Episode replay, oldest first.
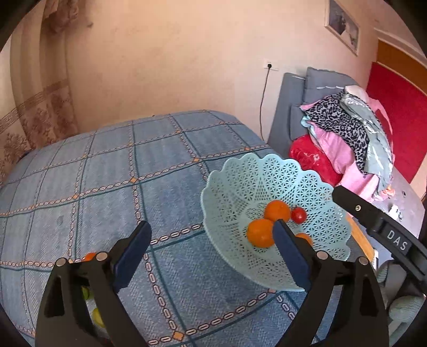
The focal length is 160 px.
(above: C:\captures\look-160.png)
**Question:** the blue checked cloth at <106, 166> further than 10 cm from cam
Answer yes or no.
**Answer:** yes

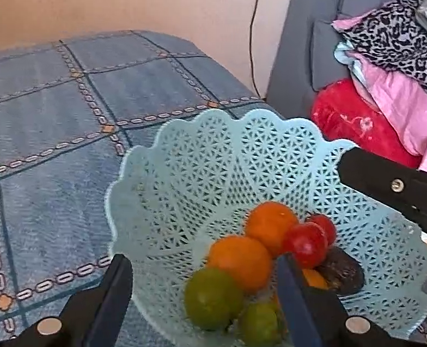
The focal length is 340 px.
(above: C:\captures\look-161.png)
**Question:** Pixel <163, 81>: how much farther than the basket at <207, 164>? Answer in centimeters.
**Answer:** By about 12.2 cm.

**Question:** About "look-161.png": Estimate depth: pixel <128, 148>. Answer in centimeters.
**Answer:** Depth: 29.8 cm.

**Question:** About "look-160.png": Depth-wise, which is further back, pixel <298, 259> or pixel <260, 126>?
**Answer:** Pixel <260, 126> sits farther back.

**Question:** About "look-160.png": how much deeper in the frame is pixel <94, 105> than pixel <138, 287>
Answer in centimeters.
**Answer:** Approximately 66.3 cm.

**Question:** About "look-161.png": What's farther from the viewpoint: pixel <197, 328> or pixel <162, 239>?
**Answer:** Pixel <162, 239> is deeper.

